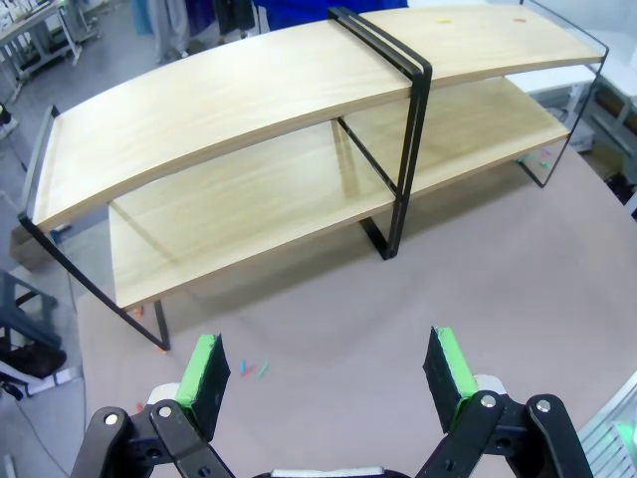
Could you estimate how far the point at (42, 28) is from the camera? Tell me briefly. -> 274.2 cm.
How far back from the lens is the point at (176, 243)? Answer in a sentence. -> It's 46.5 cm away.
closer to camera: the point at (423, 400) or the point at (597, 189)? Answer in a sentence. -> The point at (423, 400) is closest.
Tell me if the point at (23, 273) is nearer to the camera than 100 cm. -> No.
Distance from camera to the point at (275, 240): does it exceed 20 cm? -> Yes.
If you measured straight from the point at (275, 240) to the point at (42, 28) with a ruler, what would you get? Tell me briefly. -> Straight line: 464.9 cm.
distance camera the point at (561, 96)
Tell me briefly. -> 142.2 cm, roughly.
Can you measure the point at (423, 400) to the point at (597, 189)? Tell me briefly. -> About 65.8 cm.
